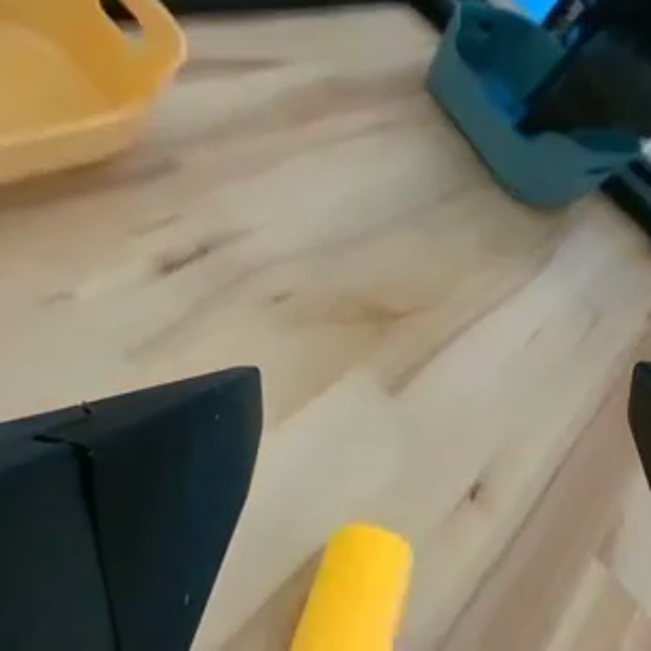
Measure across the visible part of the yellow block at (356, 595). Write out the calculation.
Actual span ≈ 3.0 cm
Opposite edges: (314, 581), (404, 611)
Span in pixels = √((404 − 314)² + (611 − 581)²) = 95 px
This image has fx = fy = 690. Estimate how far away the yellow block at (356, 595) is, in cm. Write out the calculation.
Depth = focal length × actual span ÷ span in pixels = 690 × 3.0 ÷ 95 = 21.8 cm
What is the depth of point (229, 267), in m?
0.30
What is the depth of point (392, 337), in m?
0.32
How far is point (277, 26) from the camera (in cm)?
44.8
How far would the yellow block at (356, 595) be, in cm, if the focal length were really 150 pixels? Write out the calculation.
Depth = focal length × actual span ÷ span in pixels = 150 × 3.0 ÷ 95 = 4.7 cm
